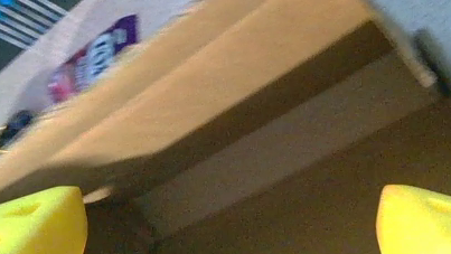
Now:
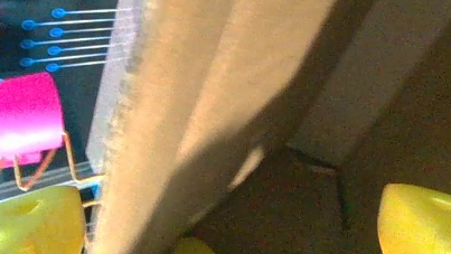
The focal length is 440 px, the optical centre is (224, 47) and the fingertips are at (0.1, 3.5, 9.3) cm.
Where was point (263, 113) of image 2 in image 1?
[129, 161]
